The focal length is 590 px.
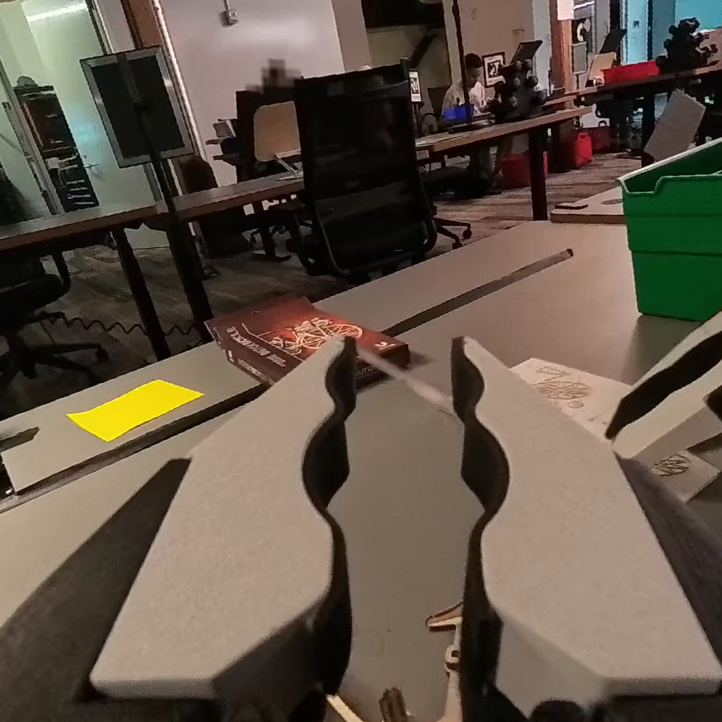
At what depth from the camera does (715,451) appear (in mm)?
227

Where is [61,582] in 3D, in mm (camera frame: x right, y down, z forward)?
(-37, 29, 76)

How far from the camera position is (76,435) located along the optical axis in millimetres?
452

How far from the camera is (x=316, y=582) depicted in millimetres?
73

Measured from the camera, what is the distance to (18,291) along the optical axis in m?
2.621

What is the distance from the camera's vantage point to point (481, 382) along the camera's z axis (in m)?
0.114

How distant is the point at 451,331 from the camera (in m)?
0.487

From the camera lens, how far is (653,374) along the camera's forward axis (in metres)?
0.268

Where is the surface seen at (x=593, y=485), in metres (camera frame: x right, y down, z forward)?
(0.036, 0.020, 0.086)

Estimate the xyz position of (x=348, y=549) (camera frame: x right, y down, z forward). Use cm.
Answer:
(-0.4, 8.7, 25.9)

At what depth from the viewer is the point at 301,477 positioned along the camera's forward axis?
9.1 cm

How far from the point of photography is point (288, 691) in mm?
67

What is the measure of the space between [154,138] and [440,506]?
6.536ft
